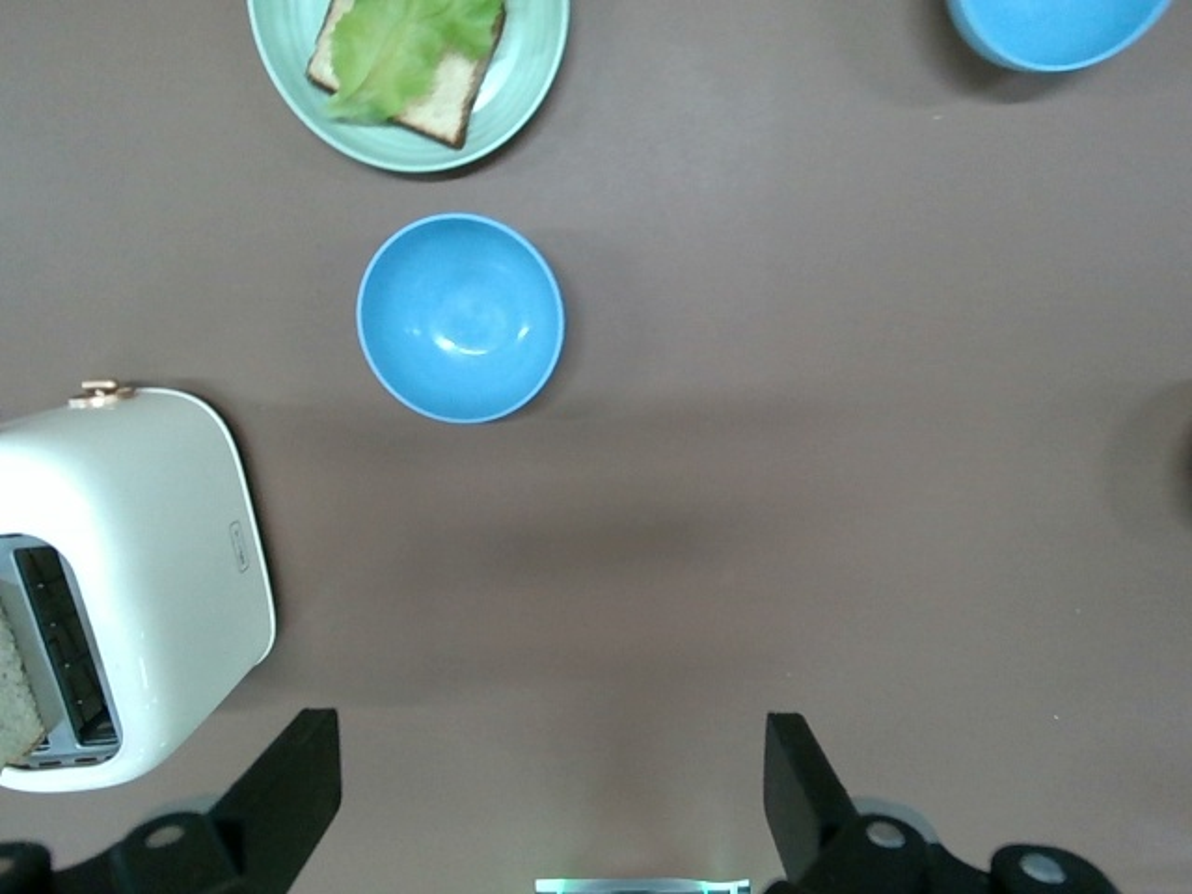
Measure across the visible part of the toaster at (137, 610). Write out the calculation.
Actual size ≈ 25.8 cm
Edges: (137, 388), (137, 775)
Apparent size = 775 − 388 = 387 px
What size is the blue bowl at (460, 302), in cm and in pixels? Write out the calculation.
Actual size ≈ 13.5 cm
Edges: (460, 215), (460, 421)
Apparent size = 421 − 215 = 206 px
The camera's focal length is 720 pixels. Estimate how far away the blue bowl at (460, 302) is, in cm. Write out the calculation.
Distance from the camera = focal length × actual size / apparent size = 720 × 13.5 / 206 = 47.2 cm
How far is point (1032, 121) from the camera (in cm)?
48.4
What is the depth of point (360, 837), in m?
0.646
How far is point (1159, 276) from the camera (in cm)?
50.9
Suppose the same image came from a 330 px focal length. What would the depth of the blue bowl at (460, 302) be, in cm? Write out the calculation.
Distance from the camera = focal length × actual size / apparent size = 330 × 13.5 / 206 = 21.6 cm
